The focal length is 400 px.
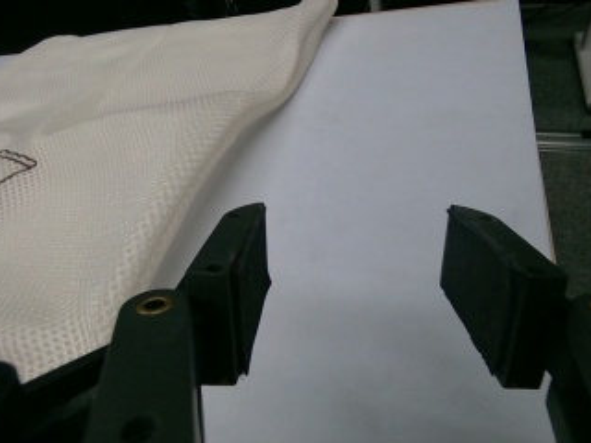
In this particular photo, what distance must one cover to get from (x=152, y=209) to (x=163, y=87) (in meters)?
0.18

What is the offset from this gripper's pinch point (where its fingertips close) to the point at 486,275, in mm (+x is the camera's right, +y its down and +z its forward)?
(24, 5, -31)

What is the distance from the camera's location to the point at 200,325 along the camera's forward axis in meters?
0.07

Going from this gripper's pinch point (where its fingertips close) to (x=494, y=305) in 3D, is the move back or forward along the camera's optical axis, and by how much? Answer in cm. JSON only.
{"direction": "back", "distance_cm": 3.4}

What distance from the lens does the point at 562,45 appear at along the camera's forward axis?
142.7cm

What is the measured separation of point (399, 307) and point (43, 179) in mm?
257

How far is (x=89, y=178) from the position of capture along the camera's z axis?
268mm

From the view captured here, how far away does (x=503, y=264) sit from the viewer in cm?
7.4

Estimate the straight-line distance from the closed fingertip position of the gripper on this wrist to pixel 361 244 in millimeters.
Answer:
79

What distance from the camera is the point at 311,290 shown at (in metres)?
0.18

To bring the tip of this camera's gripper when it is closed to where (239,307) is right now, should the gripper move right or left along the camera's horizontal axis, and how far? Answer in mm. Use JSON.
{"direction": "left", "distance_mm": 26}

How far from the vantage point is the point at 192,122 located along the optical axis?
0.811ft

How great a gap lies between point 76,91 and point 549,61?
1.56 metres

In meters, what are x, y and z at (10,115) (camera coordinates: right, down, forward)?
(-0.257, -0.096, 0.378)

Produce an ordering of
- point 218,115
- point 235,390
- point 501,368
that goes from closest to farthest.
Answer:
1. point 501,368
2. point 235,390
3. point 218,115

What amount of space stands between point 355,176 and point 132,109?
0.16 m

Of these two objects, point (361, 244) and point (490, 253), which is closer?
point (490, 253)

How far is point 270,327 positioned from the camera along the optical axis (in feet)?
0.56

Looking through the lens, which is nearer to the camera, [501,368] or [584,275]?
[501,368]

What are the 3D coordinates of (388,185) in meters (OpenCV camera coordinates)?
(0.050, -0.019, 0.211)

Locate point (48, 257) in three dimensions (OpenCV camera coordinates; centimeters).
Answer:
(-13.7, 2.0, 23.1)

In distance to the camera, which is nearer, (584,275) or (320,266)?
(320,266)

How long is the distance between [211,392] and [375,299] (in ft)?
0.25

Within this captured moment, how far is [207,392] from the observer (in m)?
0.16

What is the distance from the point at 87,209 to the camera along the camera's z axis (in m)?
0.25

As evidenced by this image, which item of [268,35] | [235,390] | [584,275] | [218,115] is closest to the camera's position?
[235,390]

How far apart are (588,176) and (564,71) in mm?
541
